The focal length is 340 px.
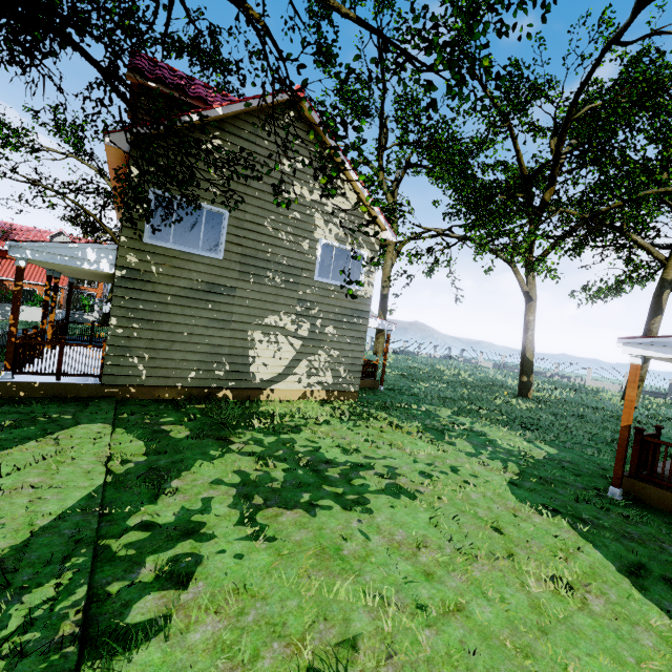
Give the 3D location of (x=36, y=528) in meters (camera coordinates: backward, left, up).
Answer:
(-3.56, 3.18, -2.04)

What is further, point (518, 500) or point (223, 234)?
point (223, 234)

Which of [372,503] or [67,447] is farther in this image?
[67,447]

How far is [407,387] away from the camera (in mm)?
17828

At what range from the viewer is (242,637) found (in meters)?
2.70

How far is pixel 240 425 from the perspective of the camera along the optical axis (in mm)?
7918

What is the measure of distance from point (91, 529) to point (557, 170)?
24.2 metres

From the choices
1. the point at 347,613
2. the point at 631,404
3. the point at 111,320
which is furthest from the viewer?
the point at 111,320

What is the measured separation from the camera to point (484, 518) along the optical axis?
5.17 metres

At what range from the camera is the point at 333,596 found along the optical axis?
324 centimetres

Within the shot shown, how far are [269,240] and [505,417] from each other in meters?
11.2

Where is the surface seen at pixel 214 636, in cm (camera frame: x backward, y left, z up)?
(-268, 97, -240)

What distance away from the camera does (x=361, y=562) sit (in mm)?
3789

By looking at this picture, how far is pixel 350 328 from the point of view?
12.2 meters

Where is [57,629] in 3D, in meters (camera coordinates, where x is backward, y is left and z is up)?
(-2.53, 2.10, -2.21)

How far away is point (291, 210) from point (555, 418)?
14127mm

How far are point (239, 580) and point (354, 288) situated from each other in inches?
389

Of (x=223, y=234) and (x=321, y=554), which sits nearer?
(x=321, y=554)

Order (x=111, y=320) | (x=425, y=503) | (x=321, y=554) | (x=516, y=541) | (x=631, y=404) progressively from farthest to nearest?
(x=111, y=320) → (x=631, y=404) → (x=425, y=503) → (x=516, y=541) → (x=321, y=554)

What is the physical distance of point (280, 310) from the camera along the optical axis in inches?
423

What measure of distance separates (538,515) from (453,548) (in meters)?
2.17

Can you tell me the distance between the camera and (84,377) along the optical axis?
348 inches

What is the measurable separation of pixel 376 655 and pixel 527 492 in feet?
16.3
